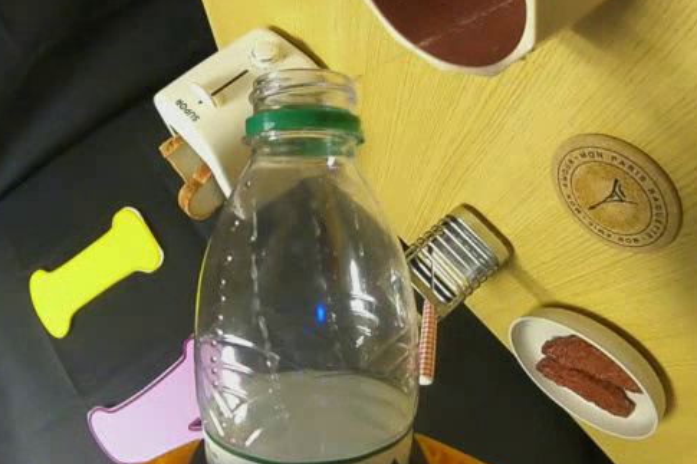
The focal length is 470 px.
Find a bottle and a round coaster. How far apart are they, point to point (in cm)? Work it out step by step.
Bottle: at (306, 319), depth: about 10.2 cm
Round coaster: at (620, 194), depth: about 24.7 cm
Offset in the image plane: about 19.7 cm
Depth offset = 24.7 - 10.2 = 14.5 cm
Distance = sqrt(offset in the image plane^2 + depth offset^2) = sqrt(19.7^2 + 14.5^2) = 24.5 cm
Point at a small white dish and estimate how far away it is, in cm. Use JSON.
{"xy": [549, 323], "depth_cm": 39.2}
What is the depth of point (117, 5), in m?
0.724
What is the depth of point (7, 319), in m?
0.750
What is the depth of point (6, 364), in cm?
71.9
